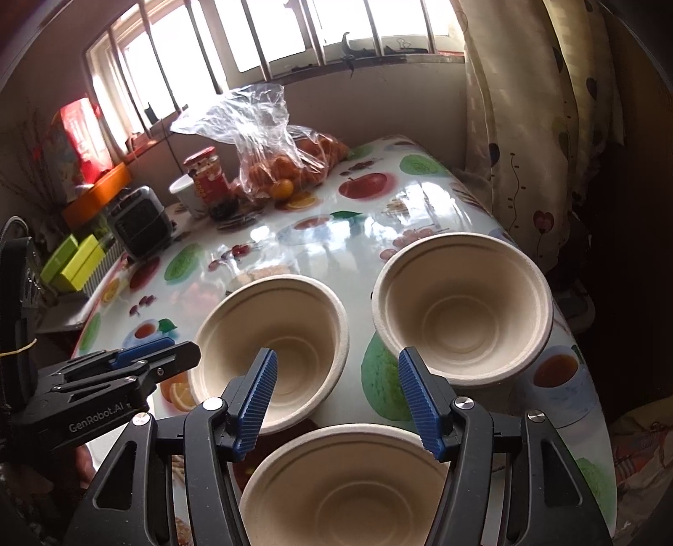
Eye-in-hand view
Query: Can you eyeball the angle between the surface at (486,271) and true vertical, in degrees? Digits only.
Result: 29
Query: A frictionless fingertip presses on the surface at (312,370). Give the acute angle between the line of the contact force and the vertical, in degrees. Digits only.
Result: 11
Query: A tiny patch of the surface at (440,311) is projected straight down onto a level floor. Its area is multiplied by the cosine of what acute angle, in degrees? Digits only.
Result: 10
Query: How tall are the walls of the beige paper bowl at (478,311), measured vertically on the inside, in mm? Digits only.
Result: 50
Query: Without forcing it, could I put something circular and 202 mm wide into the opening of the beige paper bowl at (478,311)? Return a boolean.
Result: false
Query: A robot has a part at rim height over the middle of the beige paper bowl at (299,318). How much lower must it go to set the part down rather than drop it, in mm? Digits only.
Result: 48
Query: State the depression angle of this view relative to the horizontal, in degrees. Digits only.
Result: 43
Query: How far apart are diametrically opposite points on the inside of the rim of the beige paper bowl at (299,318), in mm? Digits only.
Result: 117
